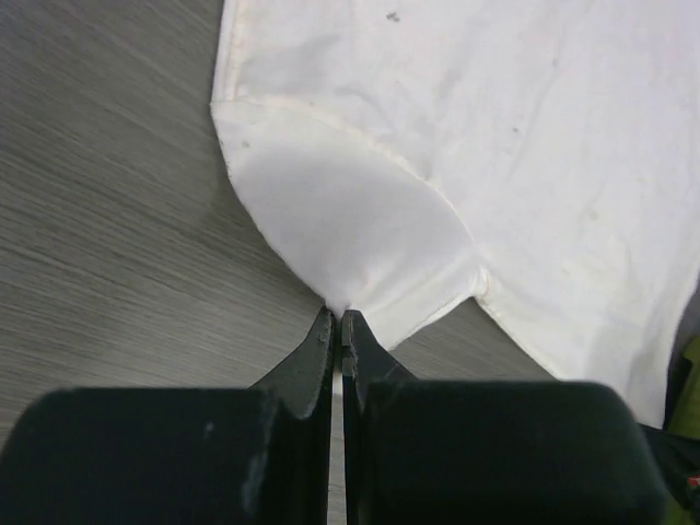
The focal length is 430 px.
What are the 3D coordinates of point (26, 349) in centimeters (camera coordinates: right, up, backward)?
(-16.2, -4.2, -21.2)

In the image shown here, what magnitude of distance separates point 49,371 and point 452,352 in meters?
0.280

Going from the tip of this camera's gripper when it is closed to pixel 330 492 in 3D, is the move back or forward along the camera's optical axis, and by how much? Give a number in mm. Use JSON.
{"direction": "back", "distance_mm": 84}

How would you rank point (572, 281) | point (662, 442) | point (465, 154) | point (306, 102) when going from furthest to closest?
1. point (662, 442)
2. point (572, 281)
3. point (465, 154)
4. point (306, 102)

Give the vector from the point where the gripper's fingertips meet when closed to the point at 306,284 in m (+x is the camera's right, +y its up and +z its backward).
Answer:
(-0.026, 0.005, -0.134)

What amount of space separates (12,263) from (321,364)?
0.633 ft

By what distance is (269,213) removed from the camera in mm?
263

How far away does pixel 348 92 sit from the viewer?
28.0 cm

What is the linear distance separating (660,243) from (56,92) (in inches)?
23.57

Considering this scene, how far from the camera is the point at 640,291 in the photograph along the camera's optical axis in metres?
0.502

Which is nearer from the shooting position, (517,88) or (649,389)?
(517,88)

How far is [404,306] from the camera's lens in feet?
1.000

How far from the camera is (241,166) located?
9.87 inches

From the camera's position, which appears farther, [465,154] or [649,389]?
[649,389]

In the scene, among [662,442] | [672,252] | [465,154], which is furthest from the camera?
[672,252]

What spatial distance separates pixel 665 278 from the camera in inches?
20.84

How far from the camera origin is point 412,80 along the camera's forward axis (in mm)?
303

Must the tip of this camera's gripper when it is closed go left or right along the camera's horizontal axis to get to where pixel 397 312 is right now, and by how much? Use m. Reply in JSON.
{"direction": "right", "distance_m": 0.036}

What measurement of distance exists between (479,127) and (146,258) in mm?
262

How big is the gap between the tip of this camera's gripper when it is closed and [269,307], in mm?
134

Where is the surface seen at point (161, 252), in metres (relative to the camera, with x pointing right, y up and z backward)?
(-0.105, 0.007, -0.237)

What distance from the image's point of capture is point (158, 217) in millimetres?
234

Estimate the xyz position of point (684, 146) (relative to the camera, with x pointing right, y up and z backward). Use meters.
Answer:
(0.397, 0.142, -0.506)

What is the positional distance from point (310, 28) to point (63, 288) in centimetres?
20.3

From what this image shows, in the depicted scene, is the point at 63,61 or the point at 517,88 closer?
the point at 63,61

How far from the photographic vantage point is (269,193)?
0.261 m

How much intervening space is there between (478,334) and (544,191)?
14.4cm
